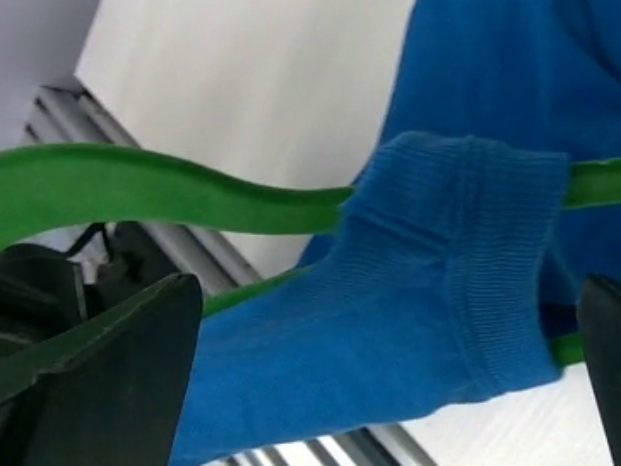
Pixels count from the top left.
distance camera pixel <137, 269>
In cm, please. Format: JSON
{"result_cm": 52.7}

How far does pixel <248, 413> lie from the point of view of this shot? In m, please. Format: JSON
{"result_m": 0.220}

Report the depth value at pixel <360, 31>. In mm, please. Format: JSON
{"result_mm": 398}

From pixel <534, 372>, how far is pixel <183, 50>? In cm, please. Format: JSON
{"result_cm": 41.9}

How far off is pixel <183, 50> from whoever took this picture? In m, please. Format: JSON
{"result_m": 0.523}

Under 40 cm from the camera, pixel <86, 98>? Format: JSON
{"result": false}

